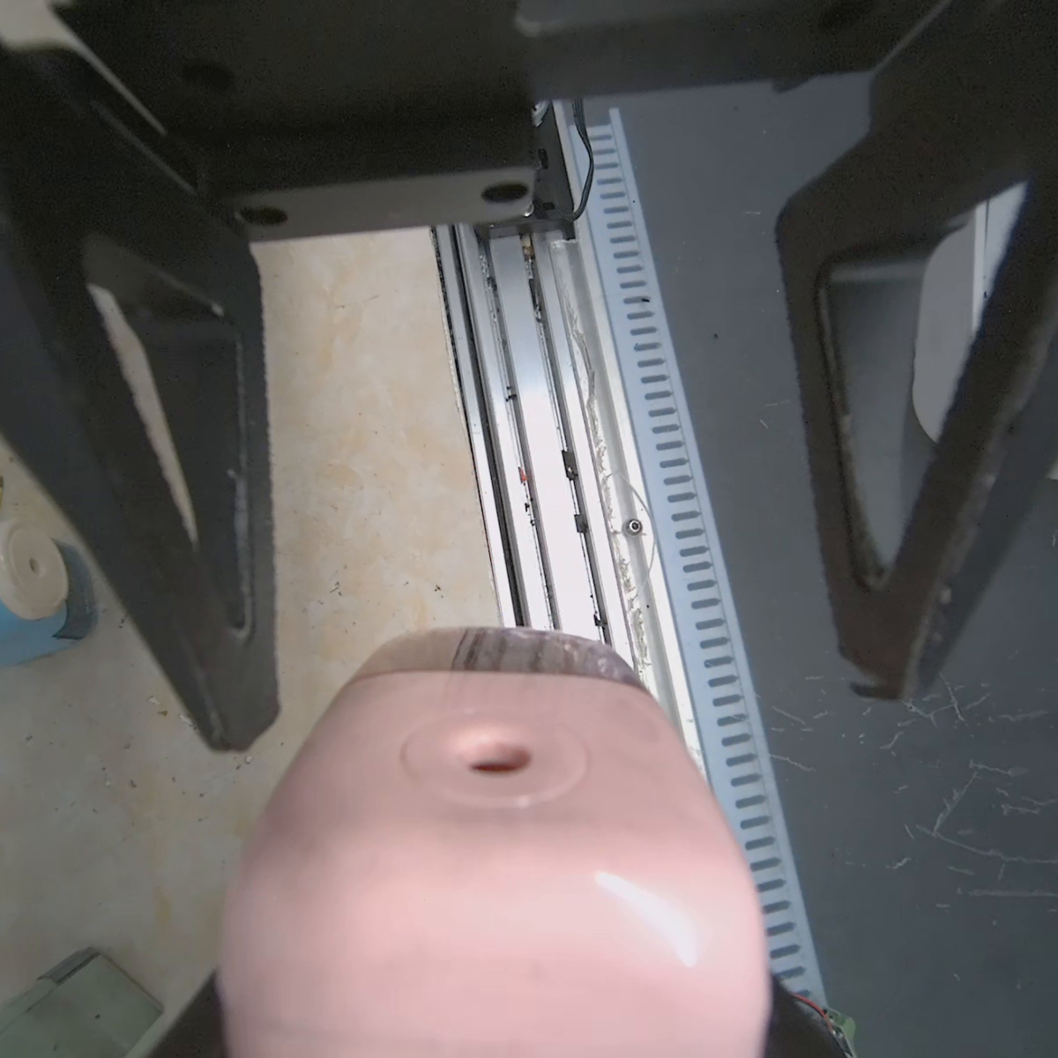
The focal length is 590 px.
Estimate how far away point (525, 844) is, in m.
0.053
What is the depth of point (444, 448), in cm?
37.5
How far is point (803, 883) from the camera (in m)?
0.328
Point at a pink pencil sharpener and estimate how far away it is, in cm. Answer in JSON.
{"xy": [483, 868], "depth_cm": 5.1}
